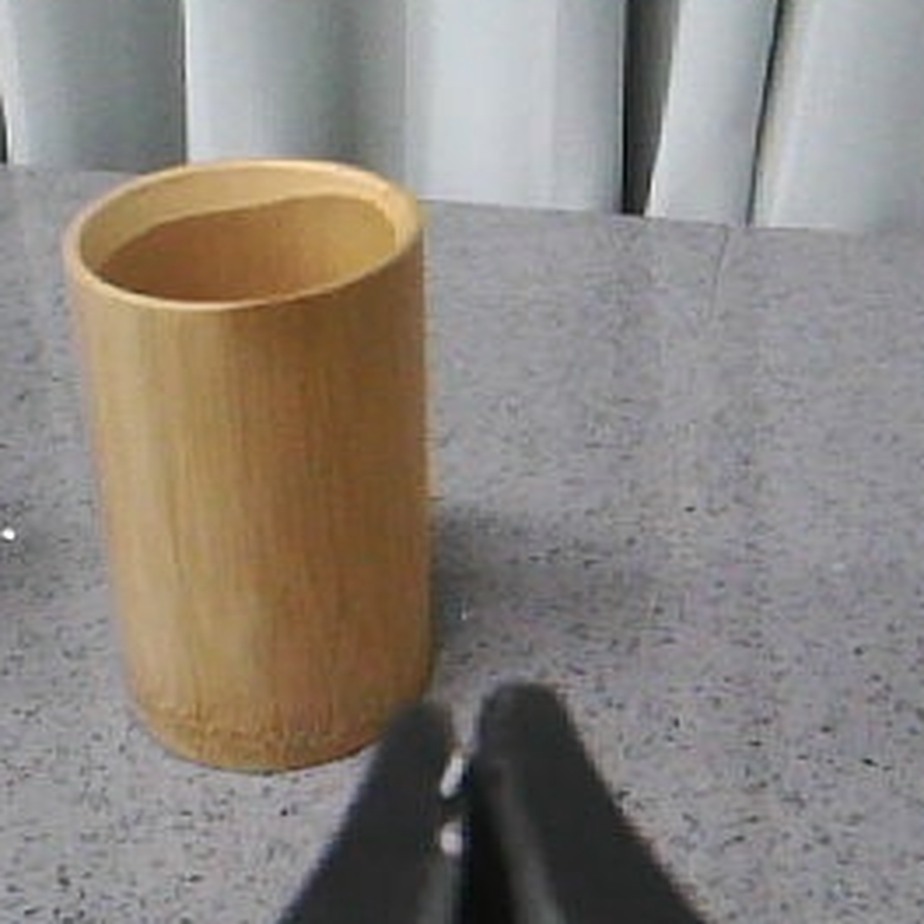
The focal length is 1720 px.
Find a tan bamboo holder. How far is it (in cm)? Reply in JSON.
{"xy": [236, 334], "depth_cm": 35.6}
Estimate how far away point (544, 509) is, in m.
0.52
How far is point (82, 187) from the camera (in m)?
0.73
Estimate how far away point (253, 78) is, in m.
0.72
